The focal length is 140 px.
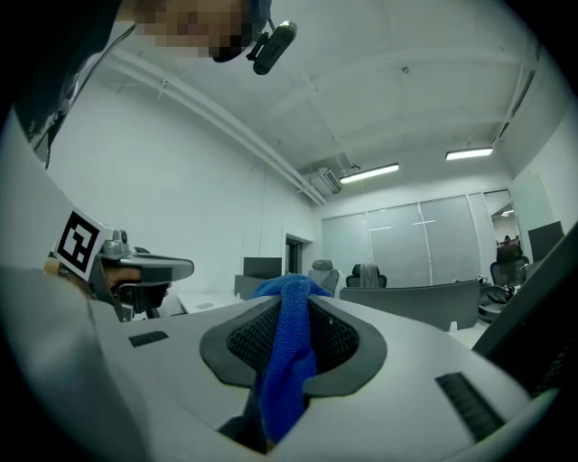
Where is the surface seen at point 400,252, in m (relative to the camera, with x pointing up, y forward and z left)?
(-0.452, 2.348, -2.117)

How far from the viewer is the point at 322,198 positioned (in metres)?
3.362

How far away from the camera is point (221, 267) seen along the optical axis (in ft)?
5.059

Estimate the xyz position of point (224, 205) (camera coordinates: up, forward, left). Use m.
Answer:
(0.330, 1.683, 0.952)

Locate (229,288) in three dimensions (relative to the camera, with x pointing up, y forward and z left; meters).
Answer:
(-0.754, 1.579, 0.850)

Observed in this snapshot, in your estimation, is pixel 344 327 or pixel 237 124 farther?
pixel 237 124

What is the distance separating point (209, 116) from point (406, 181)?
381.6 centimetres

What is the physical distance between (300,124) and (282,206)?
1.591 m

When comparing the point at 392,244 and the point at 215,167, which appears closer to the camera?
the point at 215,167

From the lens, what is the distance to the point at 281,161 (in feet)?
7.091

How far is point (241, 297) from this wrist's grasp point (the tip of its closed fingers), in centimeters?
146.2

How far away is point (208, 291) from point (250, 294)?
1.990ft

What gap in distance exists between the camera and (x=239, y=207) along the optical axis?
1877 millimetres

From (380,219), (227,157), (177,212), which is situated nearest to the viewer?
(177,212)

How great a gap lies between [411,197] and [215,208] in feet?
11.901

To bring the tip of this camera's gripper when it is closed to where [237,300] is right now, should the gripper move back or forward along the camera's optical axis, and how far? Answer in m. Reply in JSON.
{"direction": "forward", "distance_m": 1.158}

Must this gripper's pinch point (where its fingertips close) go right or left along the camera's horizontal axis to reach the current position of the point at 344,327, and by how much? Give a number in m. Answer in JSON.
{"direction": "right", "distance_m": 0.036}

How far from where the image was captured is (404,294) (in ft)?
1.839

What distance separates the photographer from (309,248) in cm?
357.6

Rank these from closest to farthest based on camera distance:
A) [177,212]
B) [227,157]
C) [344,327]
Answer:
[344,327], [177,212], [227,157]

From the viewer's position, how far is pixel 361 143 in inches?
89.80

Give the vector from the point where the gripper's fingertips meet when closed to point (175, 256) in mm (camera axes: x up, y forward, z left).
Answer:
(-225, 1024, 1236)

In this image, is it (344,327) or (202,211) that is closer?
(344,327)

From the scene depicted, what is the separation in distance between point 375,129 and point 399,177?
124.9 centimetres

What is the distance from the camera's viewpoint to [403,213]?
2.447 m

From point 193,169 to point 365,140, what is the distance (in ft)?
9.511

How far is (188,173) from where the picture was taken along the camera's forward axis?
4.263ft
